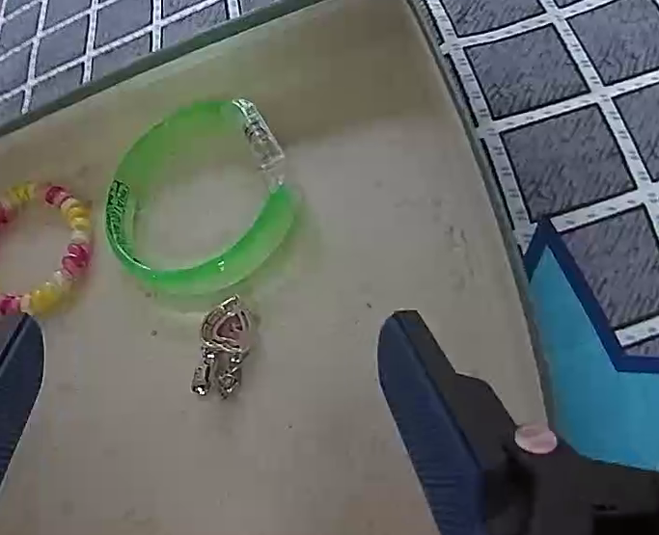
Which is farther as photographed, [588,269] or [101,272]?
[101,272]

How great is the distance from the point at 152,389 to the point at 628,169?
0.559ft

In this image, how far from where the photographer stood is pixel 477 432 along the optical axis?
0.086m

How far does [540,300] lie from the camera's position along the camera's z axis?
0.168 metres

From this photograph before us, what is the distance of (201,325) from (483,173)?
0.099m

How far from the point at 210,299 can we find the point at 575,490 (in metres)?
0.143

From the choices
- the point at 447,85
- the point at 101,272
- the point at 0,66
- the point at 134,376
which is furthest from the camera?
the point at 0,66

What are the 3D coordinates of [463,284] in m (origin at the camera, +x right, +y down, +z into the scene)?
(0.040, 0.006, 0.175)

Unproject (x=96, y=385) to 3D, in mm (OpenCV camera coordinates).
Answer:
(-81, 44, 198)

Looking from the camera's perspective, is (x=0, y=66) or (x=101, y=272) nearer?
(x=101, y=272)

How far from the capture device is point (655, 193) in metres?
0.165

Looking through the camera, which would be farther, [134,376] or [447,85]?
[134,376]

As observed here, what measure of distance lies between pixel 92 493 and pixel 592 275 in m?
0.174

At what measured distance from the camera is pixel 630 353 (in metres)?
0.153

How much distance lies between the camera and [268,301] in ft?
0.626

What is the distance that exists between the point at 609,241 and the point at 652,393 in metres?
0.047

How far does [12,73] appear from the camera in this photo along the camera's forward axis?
299mm

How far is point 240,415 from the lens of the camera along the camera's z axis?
180 millimetres

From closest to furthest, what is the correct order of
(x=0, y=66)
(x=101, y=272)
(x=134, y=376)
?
1. (x=134, y=376)
2. (x=101, y=272)
3. (x=0, y=66)

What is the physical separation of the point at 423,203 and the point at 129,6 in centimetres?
20.3

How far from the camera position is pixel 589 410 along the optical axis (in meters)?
0.152

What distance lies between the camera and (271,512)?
0.166 meters

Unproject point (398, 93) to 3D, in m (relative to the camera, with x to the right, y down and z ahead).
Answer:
(0.026, -0.061, 0.205)
